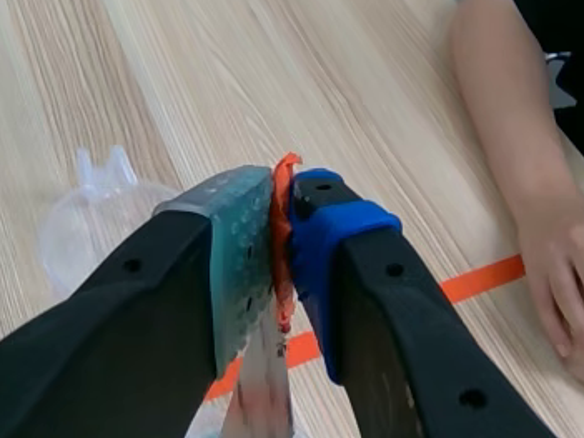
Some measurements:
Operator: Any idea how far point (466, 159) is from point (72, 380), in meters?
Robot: 0.560
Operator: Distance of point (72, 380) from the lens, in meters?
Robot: 0.071
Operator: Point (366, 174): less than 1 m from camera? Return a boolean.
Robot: true
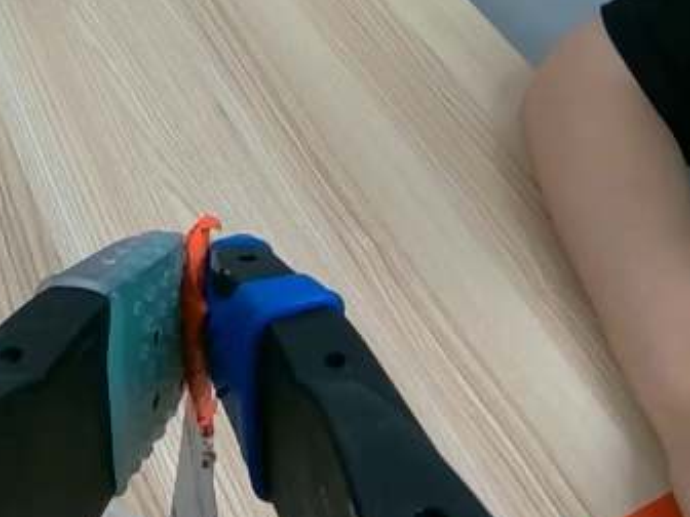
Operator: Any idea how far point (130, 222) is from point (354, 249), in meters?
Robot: 0.134
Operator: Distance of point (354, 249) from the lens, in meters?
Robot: 0.488
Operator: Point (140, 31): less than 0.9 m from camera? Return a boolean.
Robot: true
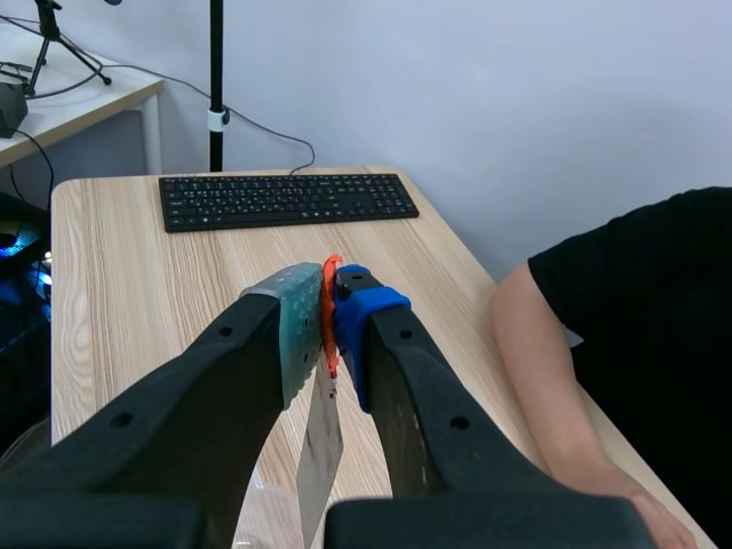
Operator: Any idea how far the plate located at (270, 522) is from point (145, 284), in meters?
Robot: 0.325
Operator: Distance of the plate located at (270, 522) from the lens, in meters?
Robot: 0.396
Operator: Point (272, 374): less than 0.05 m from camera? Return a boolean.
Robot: false
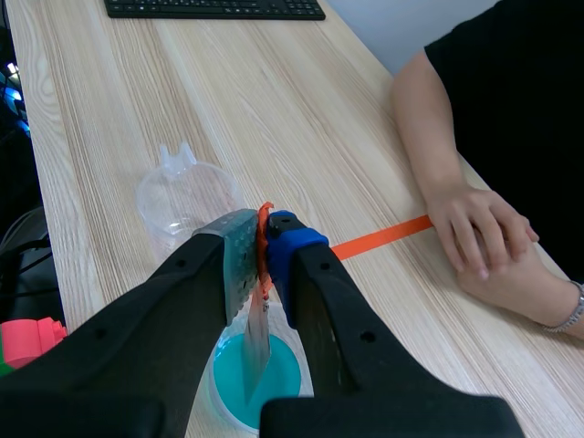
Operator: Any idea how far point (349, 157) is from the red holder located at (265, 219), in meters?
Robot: 0.422
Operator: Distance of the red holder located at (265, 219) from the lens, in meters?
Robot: 0.127
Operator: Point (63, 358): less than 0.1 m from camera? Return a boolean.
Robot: true
